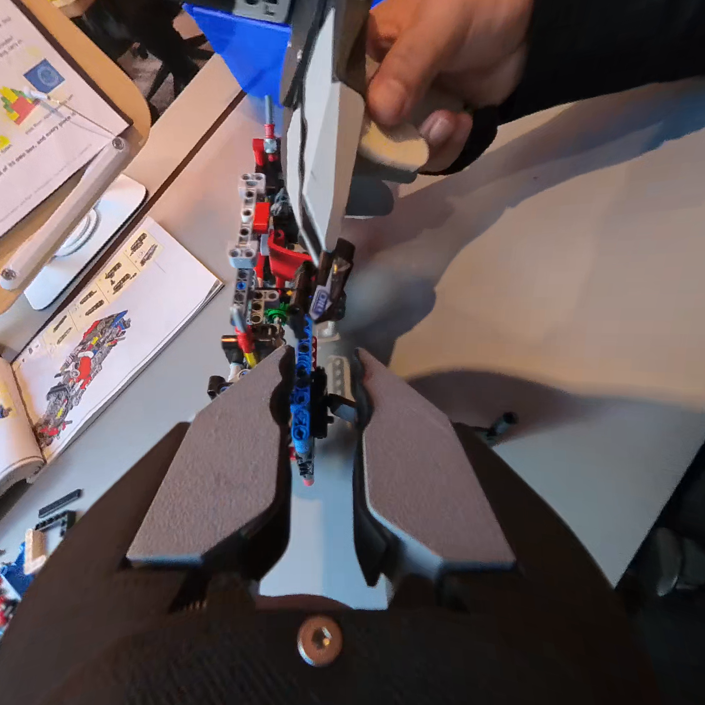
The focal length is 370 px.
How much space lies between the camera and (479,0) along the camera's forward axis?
0.634ft

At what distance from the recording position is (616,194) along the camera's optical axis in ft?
0.871

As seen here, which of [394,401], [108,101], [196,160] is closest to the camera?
[394,401]

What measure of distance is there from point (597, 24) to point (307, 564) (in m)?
0.336

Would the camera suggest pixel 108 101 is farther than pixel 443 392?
Yes

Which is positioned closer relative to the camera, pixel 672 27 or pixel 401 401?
pixel 401 401

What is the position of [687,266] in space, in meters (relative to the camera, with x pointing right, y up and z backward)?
(0.187, 0.045, -0.228)

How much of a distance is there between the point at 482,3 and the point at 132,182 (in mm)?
510

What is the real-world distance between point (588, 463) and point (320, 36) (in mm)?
242

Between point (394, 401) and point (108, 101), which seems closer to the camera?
point (394, 401)

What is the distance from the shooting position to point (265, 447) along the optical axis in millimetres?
83

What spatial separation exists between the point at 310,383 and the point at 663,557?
17.5cm

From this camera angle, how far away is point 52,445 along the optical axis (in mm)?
331

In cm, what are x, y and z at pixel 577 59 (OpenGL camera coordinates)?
(12.2, 15.9, -23.0)

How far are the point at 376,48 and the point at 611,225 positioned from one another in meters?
0.177

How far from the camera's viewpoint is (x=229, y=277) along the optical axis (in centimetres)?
36.4

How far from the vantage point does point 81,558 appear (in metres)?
0.056

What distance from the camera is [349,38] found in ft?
0.523

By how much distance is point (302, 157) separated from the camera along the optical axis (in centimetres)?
19.0

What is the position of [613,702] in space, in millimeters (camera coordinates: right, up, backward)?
(34, -46, -46)

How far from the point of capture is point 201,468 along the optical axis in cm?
7.6

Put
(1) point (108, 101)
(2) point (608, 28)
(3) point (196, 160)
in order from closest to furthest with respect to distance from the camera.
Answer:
(2) point (608, 28) < (1) point (108, 101) < (3) point (196, 160)
